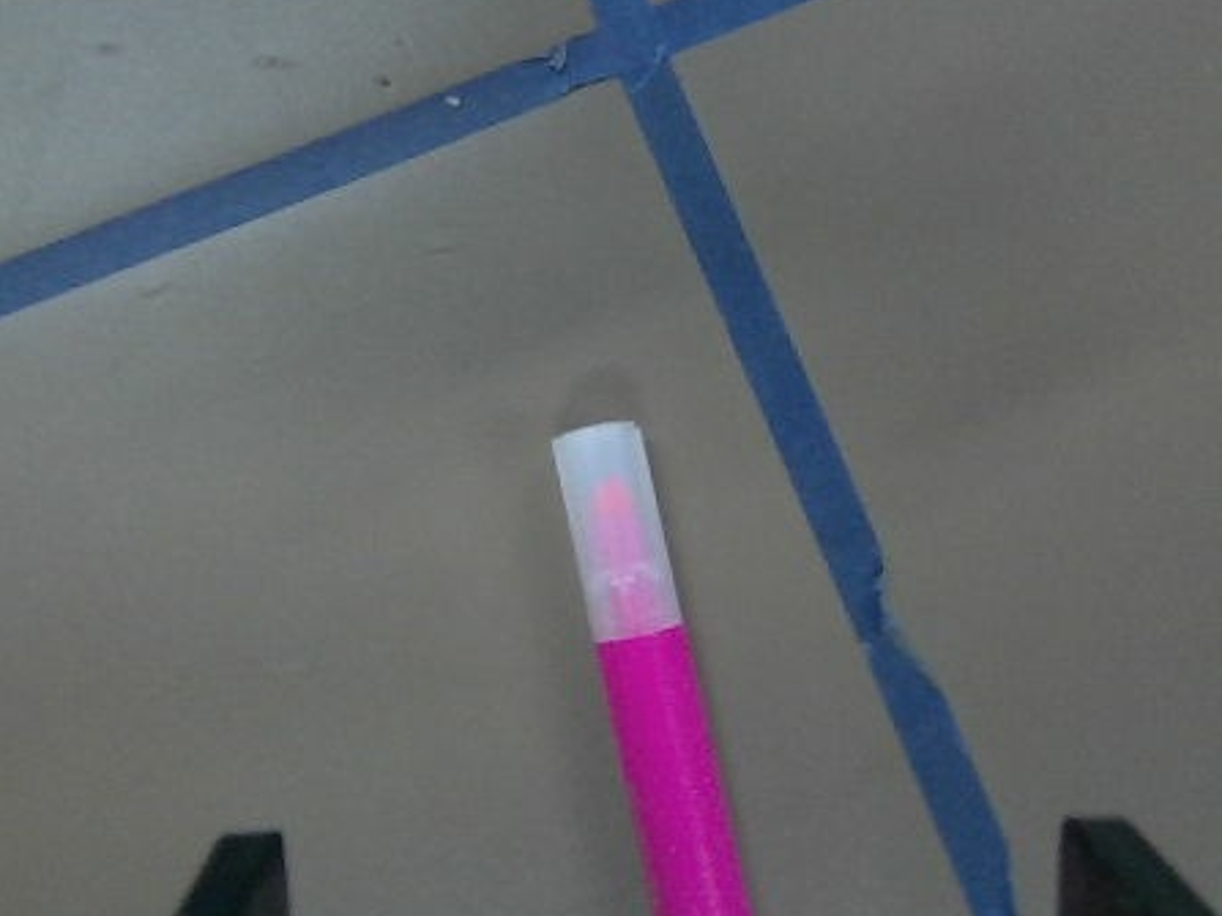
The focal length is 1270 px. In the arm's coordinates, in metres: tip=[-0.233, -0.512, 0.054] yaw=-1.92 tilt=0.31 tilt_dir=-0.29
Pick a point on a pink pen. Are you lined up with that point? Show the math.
Pink pen: pixel (703, 911)
Going straight down, the gripper lands at: (653, 814)
Offset right in the image ≈ 0.007 m
Offset up in the image ≈ -0.014 m
Image right, in the arm's axes = (cos(yaw), sin(yaw)) = (cos(-1.92), sin(-1.92)) = (-0.342, -0.940)
Image up, in the arm's axes = (-sin(yaw), cos(yaw)) = (0.940, -0.342)
Move = offset right × image right + offset up × image up = 0.007 × (-0.342, -0.940) + (-0.014) × (0.940, -0.342) = (-0.016, -0.002) m
Target = tip + move = (-0.233, -0.512) + (-0.016, -0.002) = (-0.249, -0.514) m
Length of the move = √((-0.016)² + (-0.002)²) = 0.016 m
Lined up (within 0.02 m)? 0.016 < 0.02, so yes
